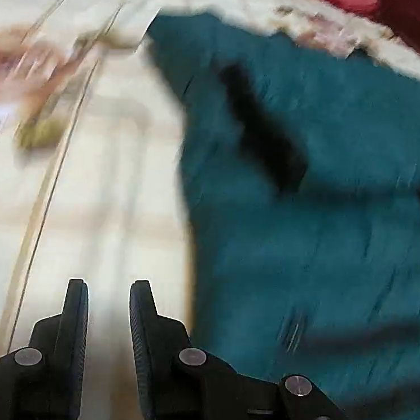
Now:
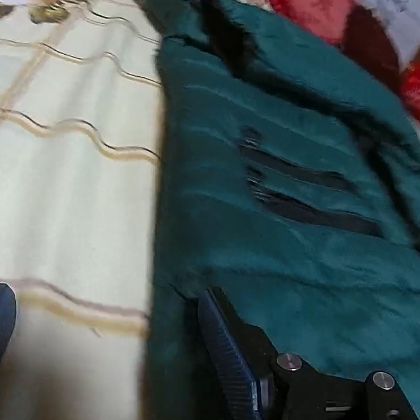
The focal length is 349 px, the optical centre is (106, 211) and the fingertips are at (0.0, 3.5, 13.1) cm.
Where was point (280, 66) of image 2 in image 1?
[335, 171]
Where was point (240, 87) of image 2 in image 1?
[286, 221]
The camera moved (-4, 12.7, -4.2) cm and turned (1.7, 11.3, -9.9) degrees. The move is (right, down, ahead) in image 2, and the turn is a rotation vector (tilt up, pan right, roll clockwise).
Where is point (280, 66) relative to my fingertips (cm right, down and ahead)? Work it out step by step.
Match in image 1: (335, 171)
Lens distortion: too large to triangulate
Estimated depth ≈ 25.1 cm
Right of the camera ≈ 14.8 cm
Down from the camera ≈ -12.4 cm
From the fingertips = (right, down, depth) − fingertips = (14.8, -12.4, 25.1) − (0.0, 3.5, 13.1) = (14.8, -15.9, 12.0) cm
Between the fingers? no
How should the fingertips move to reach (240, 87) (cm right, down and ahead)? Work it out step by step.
Match in image 1: (286, 221)
Lens distortion: too large to triangulate
Estimated depth ≈ 25.9 cm
Right of the camera ≈ 11.0 cm
Down from the camera ≈ -10.2 cm
From the fingertips = (right, down, depth) − fingertips = (11.0, -10.2, 25.9) − (0.0, 3.5, 13.1) = (11.0, -13.7, 12.8) cm
Between the fingers? no
